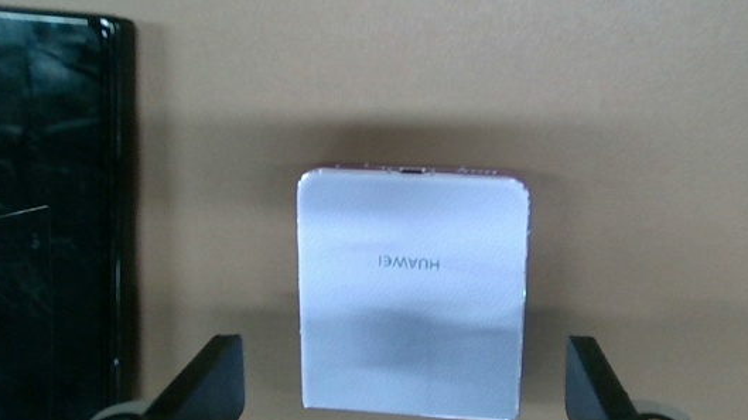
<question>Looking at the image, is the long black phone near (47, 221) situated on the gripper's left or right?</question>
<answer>left</answer>
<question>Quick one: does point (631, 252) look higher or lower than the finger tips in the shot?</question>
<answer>higher</answer>
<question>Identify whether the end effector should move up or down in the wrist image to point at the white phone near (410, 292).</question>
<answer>up</answer>
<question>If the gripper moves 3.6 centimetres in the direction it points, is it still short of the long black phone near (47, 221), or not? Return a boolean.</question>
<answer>false</answer>
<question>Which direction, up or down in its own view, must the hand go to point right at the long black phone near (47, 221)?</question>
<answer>up</answer>
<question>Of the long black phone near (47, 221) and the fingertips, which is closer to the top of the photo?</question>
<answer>the long black phone near (47, 221)</answer>
